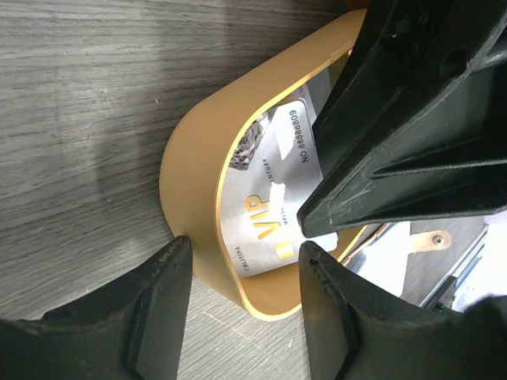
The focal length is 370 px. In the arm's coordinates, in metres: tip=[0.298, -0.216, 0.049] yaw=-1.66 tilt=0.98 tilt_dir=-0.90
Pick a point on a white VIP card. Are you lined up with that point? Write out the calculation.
White VIP card: pixel (273, 171)
Where the gripper would land if lowered vertically: (217, 234)
Offset right in the image ≈ 0.020 m
Offset up in the image ≈ 0.026 m
Image right, in the arm's axes = (cos(yaw), sin(yaw)) = (cos(-1.66), sin(-1.66)) = (-0.089, -0.996)
Image up, in the arm's axes = (-sin(yaw), cos(yaw)) = (0.996, -0.089)
Move = offset right × image right + offset up × image up = 0.020 × (-0.089, -0.996) + 0.026 × (0.996, -0.089) = (0.024, -0.022) m
New position = tip + move = (0.298, -0.216) + (0.024, -0.022) = (0.322, -0.238) m
Length of the move = √(0.024² + (-0.022)²) = 0.033 m
Lined up (within 0.02 m)? 0.033 ≥ 0.02, so no
